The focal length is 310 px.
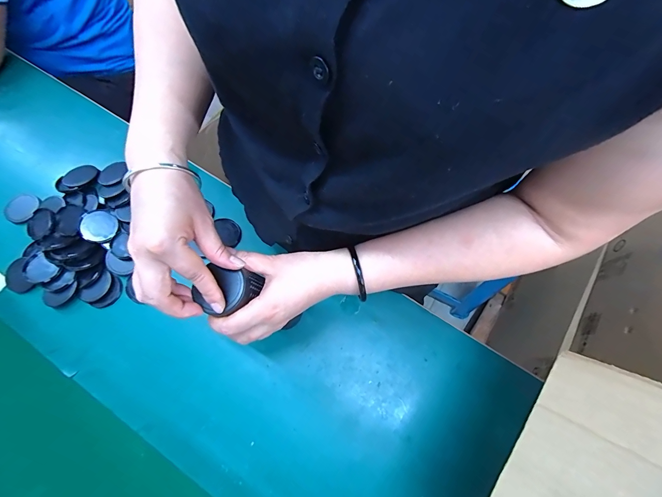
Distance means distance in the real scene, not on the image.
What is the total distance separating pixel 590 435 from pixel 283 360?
0.332 metres

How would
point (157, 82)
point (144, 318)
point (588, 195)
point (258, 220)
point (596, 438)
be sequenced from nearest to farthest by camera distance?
point (588, 195) → point (596, 438) → point (157, 82) → point (258, 220) → point (144, 318)

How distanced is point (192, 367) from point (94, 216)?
273mm

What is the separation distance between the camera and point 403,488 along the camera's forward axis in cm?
39.0

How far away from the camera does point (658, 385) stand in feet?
0.755

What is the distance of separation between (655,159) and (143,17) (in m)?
0.414

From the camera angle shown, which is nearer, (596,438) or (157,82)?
(596,438)

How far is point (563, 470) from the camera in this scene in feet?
0.760

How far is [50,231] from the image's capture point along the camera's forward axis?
0.476 meters

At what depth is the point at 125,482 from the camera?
1.693ft

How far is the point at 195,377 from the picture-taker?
0.431 m

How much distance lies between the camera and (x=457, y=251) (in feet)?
0.888

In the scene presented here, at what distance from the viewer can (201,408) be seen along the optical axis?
0.412 metres

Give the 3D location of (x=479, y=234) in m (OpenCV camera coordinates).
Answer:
(0.126, -0.012, 0.262)

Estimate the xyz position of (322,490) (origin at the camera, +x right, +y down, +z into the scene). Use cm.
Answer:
(-1.0, 30.2, 38.9)

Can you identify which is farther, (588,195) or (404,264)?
(404,264)

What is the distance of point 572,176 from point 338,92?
160 mm

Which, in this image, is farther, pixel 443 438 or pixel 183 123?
pixel 443 438

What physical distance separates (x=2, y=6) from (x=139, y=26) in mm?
547

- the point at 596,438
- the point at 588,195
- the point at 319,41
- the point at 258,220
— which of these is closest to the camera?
the point at 319,41

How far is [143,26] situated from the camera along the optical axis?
11.73 inches

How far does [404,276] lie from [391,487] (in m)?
0.293

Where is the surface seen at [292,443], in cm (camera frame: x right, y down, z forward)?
(-4.9, 25.5, 40.5)
